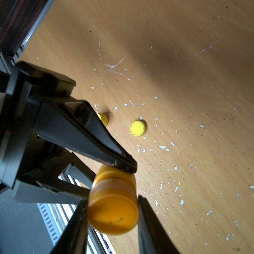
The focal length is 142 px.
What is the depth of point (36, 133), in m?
0.09
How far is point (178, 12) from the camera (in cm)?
29.5
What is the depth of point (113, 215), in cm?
8.2
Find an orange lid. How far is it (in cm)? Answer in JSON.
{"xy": [112, 214], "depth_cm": 8.2}
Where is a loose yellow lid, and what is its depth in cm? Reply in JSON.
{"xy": [138, 128], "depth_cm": 31.2}
